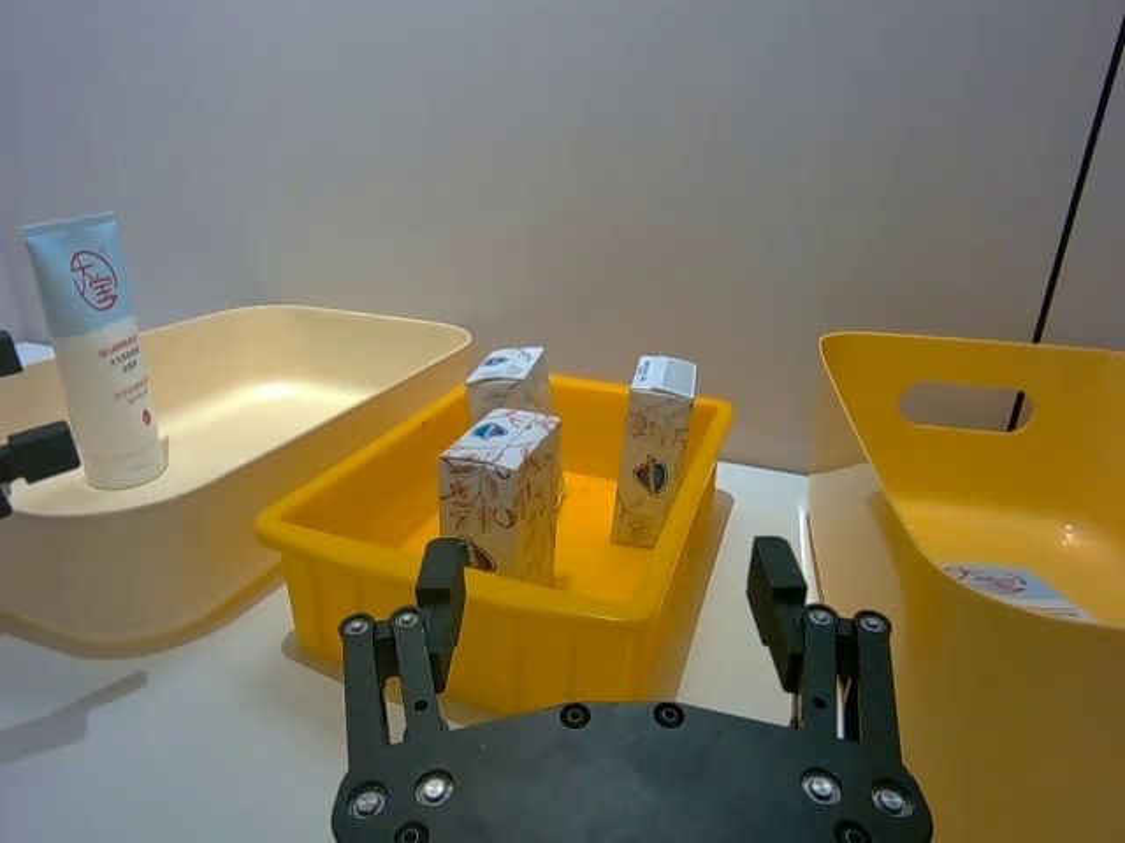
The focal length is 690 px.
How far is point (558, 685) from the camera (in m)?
0.271
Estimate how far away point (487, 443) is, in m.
0.300
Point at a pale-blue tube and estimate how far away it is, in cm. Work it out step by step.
Pixel: (97, 352)
Edge pixels: (67, 220), (127, 488)
Apparent size = sqrt((127 - 67)^2 + (488 - 220)^2) = 275 px
Physical size ≈ 17.5 cm
Depth = focal length * physical size / apparent size = 690 * 17.5 / 275 = 43.9 cm
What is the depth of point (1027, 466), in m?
0.439
